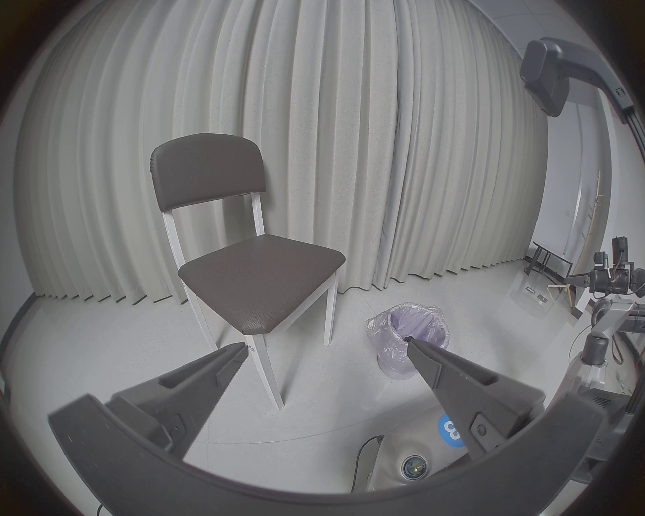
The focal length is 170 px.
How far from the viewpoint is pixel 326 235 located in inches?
37.68

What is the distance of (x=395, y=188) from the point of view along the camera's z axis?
827mm

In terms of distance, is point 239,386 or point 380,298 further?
point 380,298

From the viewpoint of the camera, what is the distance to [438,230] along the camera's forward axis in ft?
3.540

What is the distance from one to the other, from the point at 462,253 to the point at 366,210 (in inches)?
40.81

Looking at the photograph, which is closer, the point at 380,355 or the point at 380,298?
the point at 380,355

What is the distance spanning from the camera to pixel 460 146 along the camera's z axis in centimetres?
80.1

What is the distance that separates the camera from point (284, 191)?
0.781 meters

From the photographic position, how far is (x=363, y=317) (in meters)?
0.891

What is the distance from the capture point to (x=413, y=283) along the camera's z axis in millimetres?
1210

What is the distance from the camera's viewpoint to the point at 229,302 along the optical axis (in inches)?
11.84

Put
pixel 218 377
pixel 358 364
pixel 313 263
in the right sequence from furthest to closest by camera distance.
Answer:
pixel 358 364
pixel 313 263
pixel 218 377

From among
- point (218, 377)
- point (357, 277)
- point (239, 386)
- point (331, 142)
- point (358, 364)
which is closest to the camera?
point (218, 377)

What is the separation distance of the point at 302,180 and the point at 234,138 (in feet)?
1.171

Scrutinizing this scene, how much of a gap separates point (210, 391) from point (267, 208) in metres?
0.764

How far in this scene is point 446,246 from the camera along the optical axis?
1165mm

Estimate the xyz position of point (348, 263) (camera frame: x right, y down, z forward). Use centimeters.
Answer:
(14.1, 2.2, 97.7)

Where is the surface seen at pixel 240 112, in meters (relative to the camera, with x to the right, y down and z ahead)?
(-0.352, -0.622, 0.551)

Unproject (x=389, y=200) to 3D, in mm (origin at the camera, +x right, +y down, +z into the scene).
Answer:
(359, -320, 878)

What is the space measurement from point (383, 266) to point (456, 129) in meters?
1.030

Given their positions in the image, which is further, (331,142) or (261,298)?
(331,142)

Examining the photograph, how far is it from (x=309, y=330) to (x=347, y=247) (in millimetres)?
466

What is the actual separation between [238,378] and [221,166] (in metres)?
0.749
